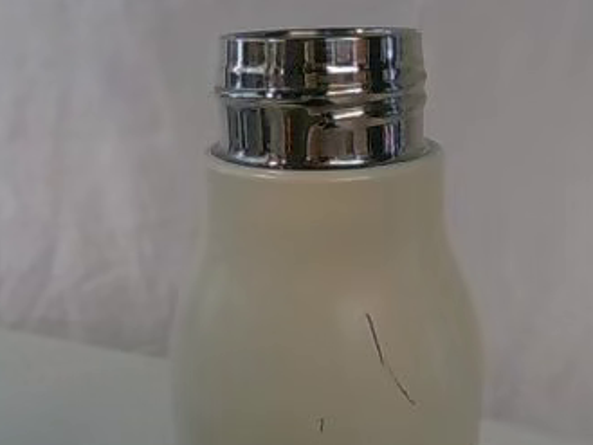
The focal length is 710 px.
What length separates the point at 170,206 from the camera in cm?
58.0

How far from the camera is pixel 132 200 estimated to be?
1.928 ft

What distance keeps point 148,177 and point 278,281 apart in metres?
0.467

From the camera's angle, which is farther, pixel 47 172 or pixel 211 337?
pixel 47 172

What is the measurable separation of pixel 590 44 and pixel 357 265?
40.7 centimetres

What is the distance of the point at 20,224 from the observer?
0.623 m

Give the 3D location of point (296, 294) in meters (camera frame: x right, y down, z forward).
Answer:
(0.000, 0.013, 0.127)

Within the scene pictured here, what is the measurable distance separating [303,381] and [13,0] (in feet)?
1.756

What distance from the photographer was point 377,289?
0.420ft

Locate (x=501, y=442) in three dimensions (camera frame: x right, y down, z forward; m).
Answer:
(0.136, 0.146, 0.464)

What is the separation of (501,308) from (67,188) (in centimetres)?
36.6

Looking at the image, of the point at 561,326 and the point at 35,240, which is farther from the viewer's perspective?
the point at 35,240

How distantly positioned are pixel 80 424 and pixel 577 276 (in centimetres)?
35.9

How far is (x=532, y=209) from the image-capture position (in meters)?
0.504

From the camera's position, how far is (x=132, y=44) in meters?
0.551

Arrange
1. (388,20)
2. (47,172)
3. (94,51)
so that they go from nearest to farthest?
(388,20), (94,51), (47,172)

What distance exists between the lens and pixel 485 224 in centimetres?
51.4

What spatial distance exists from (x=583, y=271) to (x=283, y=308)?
43.1 cm

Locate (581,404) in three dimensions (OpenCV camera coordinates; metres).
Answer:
(0.216, 0.138, 0.530)

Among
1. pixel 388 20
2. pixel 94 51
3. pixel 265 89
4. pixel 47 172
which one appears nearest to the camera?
pixel 265 89

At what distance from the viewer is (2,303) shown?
65.2cm

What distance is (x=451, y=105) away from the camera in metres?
0.499

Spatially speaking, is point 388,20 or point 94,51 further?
point 94,51
